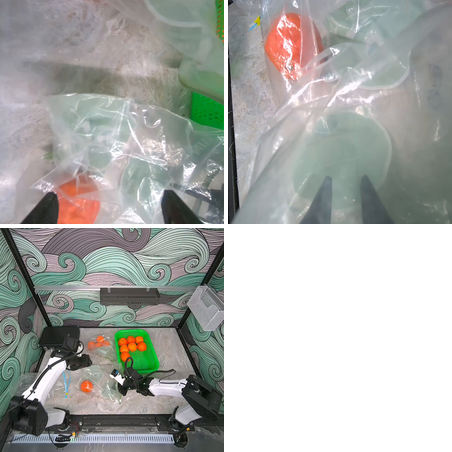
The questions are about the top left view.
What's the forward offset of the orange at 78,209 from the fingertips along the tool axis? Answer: 6.3 cm
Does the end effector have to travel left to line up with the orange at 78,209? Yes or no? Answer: yes
